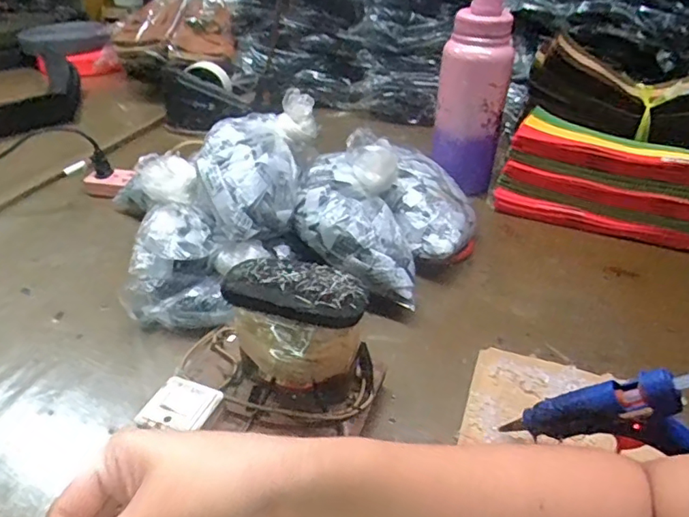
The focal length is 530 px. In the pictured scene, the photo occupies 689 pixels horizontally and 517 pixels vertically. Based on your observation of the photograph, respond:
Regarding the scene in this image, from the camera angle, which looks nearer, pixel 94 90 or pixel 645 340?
pixel 645 340

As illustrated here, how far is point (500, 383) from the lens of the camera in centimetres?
45.9

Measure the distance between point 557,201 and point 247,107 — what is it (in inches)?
20.64

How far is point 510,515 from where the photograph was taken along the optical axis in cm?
26.8

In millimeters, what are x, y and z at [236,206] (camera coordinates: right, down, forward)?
(-106, -51, 516)

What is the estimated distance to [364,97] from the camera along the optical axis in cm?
101.6

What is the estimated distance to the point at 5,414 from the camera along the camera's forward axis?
1.415ft

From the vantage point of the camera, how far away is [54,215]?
2.294ft

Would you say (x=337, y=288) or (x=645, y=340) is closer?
(x=337, y=288)

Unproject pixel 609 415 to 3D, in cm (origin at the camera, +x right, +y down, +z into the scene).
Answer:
(18.0, 10.7, 36.0)

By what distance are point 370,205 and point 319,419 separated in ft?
0.837

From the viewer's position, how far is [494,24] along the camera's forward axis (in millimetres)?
631

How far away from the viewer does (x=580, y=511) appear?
274 mm

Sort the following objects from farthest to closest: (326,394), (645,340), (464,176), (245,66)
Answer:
1. (245,66)
2. (464,176)
3. (645,340)
4. (326,394)

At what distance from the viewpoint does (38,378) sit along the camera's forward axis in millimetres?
466

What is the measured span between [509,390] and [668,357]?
182mm

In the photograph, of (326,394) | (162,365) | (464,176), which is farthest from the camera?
(464,176)

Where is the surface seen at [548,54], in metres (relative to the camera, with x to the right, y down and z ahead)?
(0.282, -0.282, 0.734)

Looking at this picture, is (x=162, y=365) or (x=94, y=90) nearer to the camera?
(x=162, y=365)

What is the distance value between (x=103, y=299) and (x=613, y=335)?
52.2 cm

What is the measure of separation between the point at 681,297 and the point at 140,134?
852 mm

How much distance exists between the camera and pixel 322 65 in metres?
1.037

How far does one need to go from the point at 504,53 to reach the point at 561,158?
150 mm
